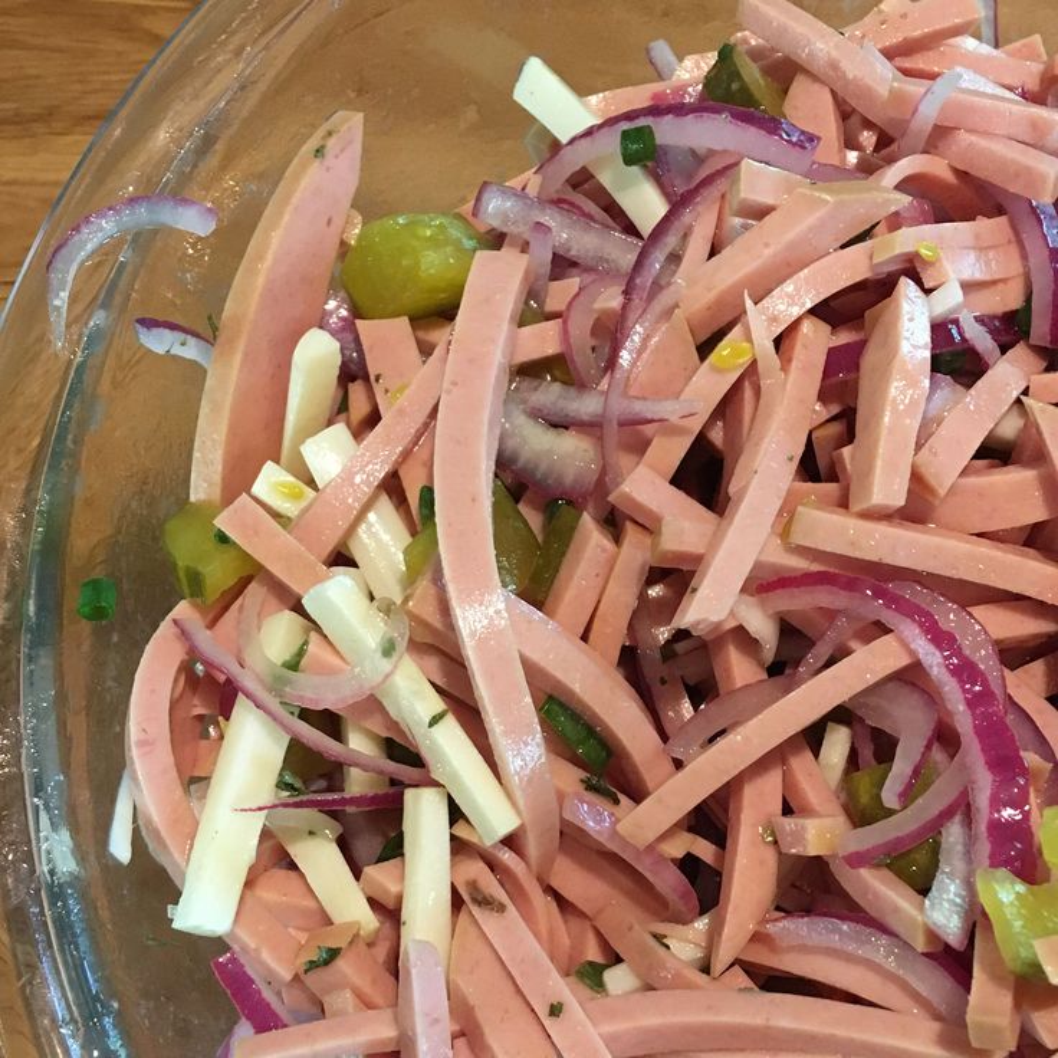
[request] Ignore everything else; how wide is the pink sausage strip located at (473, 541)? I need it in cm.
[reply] Best guess: 0.7 cm.
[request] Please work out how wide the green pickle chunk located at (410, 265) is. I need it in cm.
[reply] roughly 1.6 cm
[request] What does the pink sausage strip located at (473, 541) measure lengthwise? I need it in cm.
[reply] I'd put the pink sausage strip located at (473, 541) at 7.9 cm.
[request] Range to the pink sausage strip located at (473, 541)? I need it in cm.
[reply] About 20.3 cm.
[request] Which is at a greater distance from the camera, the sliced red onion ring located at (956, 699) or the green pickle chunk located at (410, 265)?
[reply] It would be the green pickle chunk.
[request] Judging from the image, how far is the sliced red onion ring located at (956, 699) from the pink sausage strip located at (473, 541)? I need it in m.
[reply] About 0.063 m.
